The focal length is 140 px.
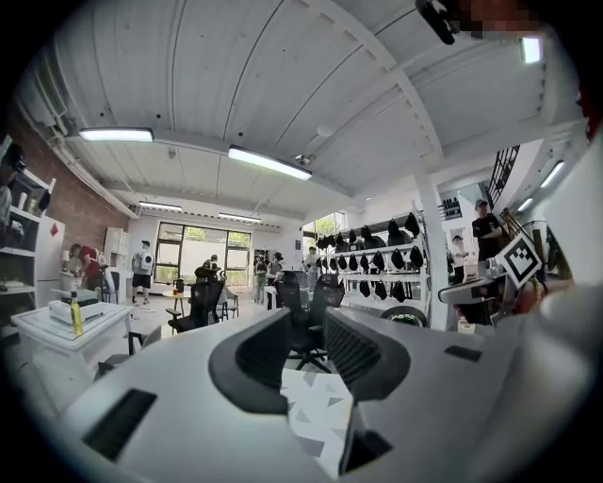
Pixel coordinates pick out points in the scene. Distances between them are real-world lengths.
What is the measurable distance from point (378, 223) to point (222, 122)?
8.245 ft

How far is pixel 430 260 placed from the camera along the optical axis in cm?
164.3

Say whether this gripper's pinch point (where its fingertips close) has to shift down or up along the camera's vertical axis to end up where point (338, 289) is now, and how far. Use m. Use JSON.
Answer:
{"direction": "down", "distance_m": 0.518}

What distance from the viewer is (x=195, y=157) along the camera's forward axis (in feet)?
5.843

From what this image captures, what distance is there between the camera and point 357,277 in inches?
83.88

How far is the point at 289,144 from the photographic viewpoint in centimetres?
179.6

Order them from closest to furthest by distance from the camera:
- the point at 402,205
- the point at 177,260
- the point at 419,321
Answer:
the point at 419,321 < the point at 177,260 < the point at 402,205

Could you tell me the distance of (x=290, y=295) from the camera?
5.738 ft

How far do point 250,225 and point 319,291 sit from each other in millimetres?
3866

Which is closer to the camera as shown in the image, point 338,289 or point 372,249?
point 338,289

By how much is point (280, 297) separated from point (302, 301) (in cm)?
70.3

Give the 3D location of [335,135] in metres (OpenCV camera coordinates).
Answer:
(0.422, -1.396, 1.631)

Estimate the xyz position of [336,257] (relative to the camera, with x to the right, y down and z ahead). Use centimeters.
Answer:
(59.8, 32.6, 256.5)

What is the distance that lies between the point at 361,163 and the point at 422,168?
1.038 meters

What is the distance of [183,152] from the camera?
5.294 feet

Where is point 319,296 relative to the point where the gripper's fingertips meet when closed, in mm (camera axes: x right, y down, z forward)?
(191, 682, 1630)

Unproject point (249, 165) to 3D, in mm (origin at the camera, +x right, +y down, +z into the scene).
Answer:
(-942, -1263, 2177)

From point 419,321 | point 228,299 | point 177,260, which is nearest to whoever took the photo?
point 419,321

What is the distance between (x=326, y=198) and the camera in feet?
11.278

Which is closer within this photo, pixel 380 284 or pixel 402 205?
pixel 380 284

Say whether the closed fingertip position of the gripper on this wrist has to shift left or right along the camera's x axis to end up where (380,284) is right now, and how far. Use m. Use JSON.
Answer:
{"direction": "right", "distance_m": 1.019}

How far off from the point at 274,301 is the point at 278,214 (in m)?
2.426

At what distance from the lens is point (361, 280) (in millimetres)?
2058

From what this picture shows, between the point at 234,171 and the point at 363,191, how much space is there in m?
2.550

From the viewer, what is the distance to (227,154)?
1612 millimetres

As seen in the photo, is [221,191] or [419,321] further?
[221,191]

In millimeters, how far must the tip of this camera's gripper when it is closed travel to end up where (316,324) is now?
1744
